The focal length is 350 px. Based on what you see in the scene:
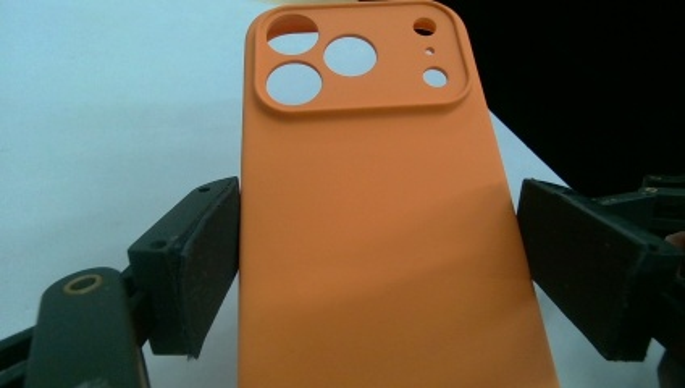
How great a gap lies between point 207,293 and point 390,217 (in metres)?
0.045

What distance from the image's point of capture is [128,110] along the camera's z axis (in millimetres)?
193

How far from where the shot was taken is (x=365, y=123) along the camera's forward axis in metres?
0.094

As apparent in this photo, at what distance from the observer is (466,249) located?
0.284 ft

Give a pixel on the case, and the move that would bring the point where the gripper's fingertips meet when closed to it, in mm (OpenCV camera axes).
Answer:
(372,243), offset (-3, 10, -26)

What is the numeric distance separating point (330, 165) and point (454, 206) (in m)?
0.033

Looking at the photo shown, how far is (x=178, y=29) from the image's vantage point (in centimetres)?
25.9

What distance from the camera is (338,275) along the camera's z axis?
0.084 meters

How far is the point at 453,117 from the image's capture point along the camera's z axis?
0.095 meters

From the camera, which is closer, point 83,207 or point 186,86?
point 83,207

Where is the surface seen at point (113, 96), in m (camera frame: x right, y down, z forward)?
(-0.128, -0.055, 0.195)

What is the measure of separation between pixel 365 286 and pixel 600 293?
0.047m

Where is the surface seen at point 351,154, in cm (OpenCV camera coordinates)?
(0.2, -1.0, 9.2)

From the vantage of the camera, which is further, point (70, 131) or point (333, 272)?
point (70, 131)

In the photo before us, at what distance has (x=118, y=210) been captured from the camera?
0.157 metres

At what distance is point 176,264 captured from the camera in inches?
2.50

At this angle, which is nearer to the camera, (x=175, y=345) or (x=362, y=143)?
(x=175, y=345)
